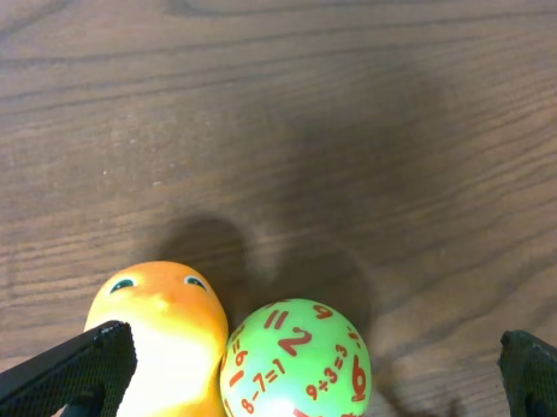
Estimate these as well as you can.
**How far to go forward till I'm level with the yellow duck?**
Approximately 2.2 in.

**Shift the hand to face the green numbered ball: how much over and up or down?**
Left 0.3 in, then down 1.7 in.

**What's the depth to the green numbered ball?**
Approximately 5.7 in.

